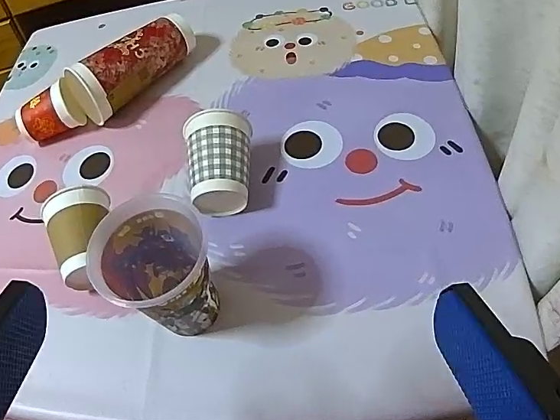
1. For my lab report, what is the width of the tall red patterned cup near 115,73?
~7.5 centimetres
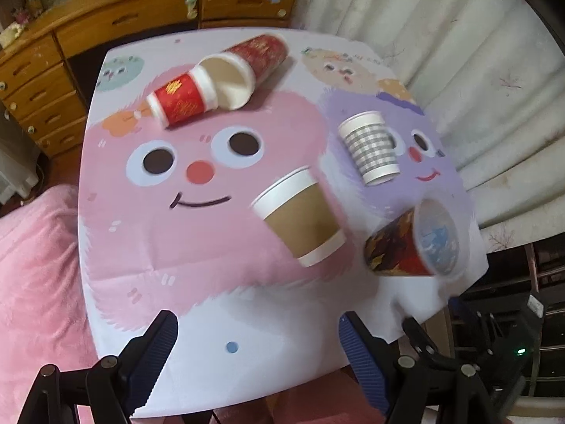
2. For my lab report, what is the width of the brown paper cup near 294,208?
~6.1 centimetres
